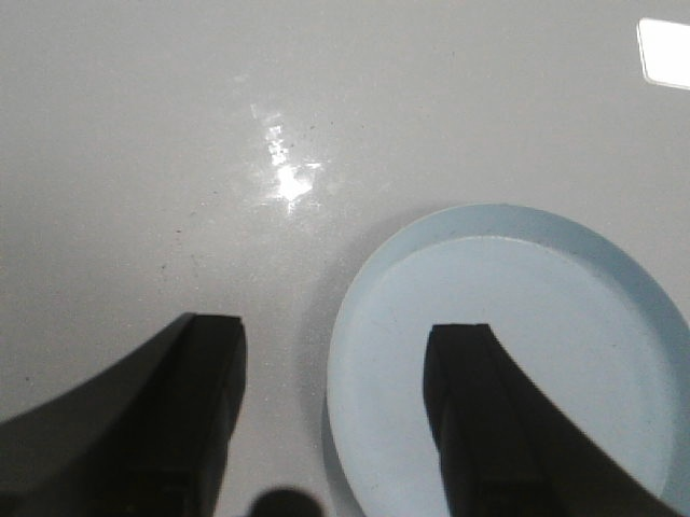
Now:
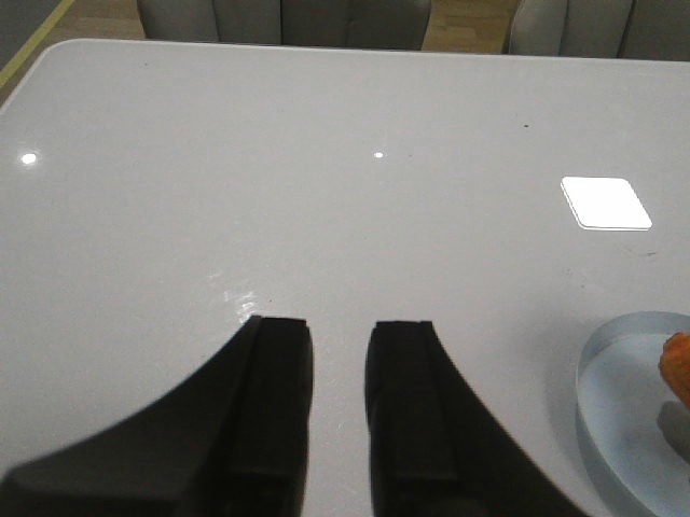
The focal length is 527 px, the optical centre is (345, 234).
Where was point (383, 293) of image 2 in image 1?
[464, 134]
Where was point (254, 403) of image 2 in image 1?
on the gripper
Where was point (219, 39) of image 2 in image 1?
out of view
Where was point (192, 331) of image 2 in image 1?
[196, 152]
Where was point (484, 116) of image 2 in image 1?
out of view
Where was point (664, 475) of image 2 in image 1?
out of view
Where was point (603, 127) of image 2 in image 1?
out of view
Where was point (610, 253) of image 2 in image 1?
out of view
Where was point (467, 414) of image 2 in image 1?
on the gripper
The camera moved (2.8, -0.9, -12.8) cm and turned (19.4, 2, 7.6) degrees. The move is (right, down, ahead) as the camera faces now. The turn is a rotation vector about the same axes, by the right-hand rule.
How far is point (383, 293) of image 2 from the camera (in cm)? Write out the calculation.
Same point in image 1: (464, 134)
Lens distortion: small
Without the rotation = (464, 134) rotated by (-19.4, -2, -7.6) degrees = (441, 300)
Shift in x = 441 - 383 = 58 px
Pixels from centre = 441 - 345 = 96 px
Depth = (focal length * move right - pixels from centre * move ahead) / shift = (527 * 2.8 - 96 * (-12.8)) / 58 = (1475.6 - (-1228.8)) / 58 = 2704.4 / 58 = 46.6 cm
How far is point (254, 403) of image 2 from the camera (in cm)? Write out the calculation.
Same point in image 1: it moves with the camera, so can't triangulate
Depth by eye ≈ 8.8 cm
